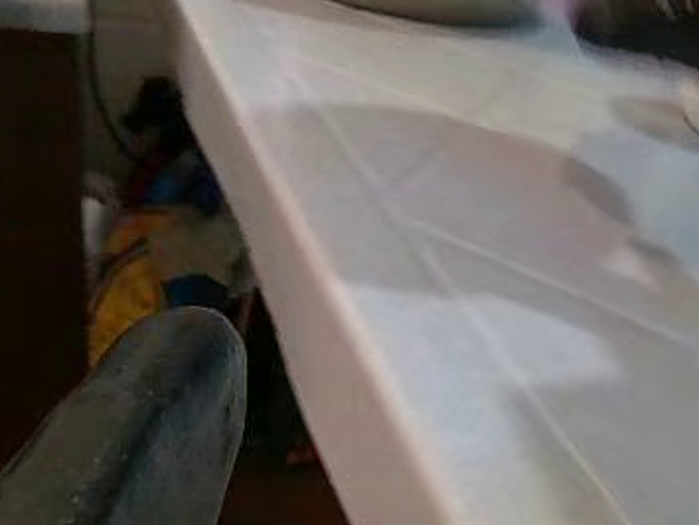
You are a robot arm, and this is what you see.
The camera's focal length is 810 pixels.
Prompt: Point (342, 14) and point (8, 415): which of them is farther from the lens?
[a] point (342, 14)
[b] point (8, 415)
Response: [b] point (8, 415)

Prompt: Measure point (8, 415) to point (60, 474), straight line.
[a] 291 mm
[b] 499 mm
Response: [b] 499 mm

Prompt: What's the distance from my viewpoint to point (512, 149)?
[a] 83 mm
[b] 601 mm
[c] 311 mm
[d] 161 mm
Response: [c] 311 mm

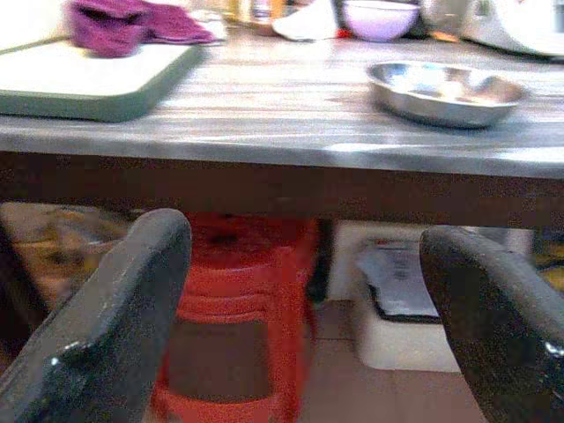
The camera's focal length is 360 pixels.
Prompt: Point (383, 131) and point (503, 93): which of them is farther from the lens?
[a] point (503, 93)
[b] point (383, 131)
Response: [a] point (503, 93)

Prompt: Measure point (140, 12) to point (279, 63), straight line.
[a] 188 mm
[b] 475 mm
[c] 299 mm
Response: [a] 188 mm

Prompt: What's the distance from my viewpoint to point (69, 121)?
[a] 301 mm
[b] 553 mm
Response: [a] 301 mm

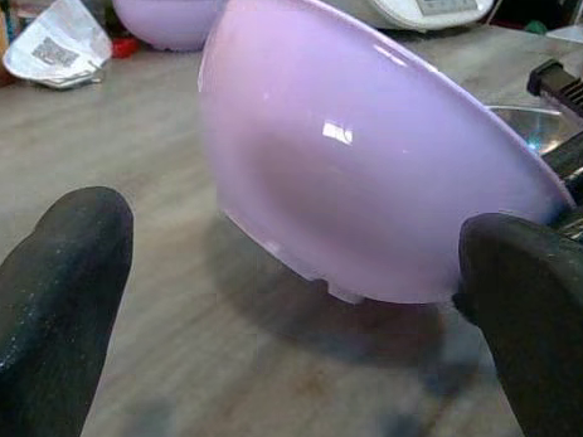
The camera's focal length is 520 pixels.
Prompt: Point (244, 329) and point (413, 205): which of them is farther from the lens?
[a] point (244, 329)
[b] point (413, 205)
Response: [a] point (244, 329)

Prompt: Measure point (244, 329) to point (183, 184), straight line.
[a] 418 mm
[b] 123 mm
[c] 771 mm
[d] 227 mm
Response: [b] 123 mm

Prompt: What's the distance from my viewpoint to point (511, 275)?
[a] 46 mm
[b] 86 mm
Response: [b] 86 mm

